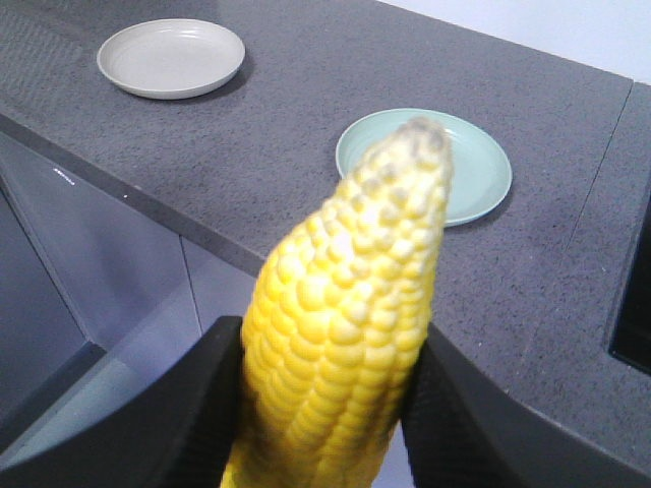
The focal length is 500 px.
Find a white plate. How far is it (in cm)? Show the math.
Position in the image: (166, 58)
Edge pixels: (97, 58), (242, 58)
Size in pixels = 242 - 97 = 145 px
Real size ≈ 19.6 cm
Distance from the camera = focal length · real size / size in pixels = 500 · 19.6 / 145 = 67.6 cm
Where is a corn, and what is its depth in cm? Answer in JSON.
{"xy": [338, 317], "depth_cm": 9.3}
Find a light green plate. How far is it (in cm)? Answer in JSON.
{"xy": [482, 177], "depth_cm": 58.4}
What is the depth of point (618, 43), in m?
0.745
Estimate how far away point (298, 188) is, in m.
0.574
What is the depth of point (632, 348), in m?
0.452
